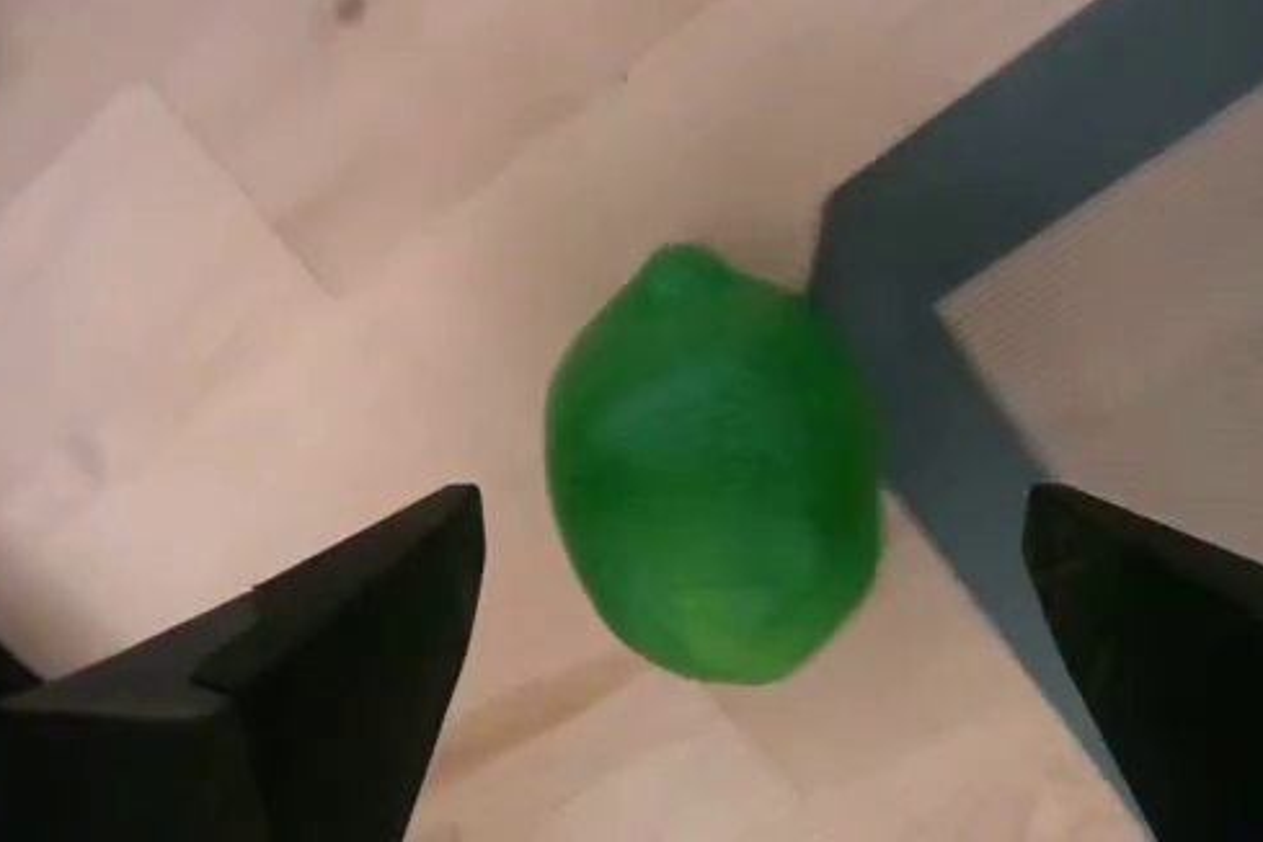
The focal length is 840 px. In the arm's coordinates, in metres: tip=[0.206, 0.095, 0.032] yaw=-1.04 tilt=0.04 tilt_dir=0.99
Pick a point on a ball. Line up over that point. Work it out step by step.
Ball: pixel (716, 461)
Going straight down, the gripper lands at: (751, 521)
Error right in the image ~ -0.005 m
Error up in the image ~ 0.007 m
Image right, in the arm's axes = (cos(yaw), sin(yaw)) = (cos(-1.04), sin(-1.04)) = (0.506, -0.862)
Image up, in the arm's axes = (-sin(yaw), cos(yaw)) = (0.862, 0.506)
Move = error right * image right + error up * image up = -0.005 * (0.506, -0.862) + 0.007 * (0.862, 0.506) = (0.004, 0.008) m
New position = tip + move = (0.206, 0.095) + (0.004, 0.008) = (0.210, 0.103) m
Length of the move = sqrt(0.004**2 + 0.008**2) = 0.009 m
Already lined up (within 0.02 m)? 0.009 < 0.02, so yes
